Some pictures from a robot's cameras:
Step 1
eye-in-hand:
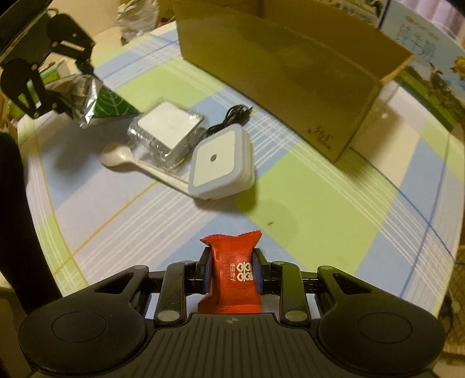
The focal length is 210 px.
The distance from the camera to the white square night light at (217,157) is 8 inches.
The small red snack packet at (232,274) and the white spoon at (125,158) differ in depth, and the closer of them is the small red snack packet.
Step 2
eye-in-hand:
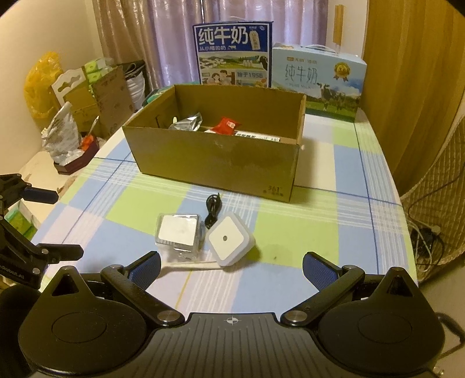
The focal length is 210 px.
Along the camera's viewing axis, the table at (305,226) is 14 inches out.
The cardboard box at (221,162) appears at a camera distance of 14 inches.
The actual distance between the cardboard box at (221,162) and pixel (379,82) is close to 26 inches.
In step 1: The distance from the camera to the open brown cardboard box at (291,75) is 8 inches.
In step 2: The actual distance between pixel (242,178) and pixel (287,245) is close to 5 inches.
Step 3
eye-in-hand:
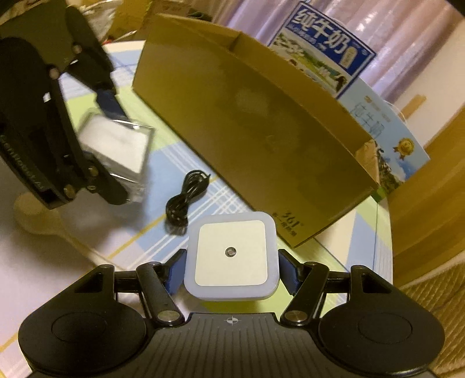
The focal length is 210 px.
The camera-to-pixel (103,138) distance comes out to 5 inches.
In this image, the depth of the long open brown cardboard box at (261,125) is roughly 8 inches.
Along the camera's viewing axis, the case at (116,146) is 6 inches out.
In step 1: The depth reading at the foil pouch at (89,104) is 7 inches.
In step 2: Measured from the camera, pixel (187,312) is 11 inches away.
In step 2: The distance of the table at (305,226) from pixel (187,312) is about 9 inches.
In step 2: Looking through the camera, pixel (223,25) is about 18 inches away.
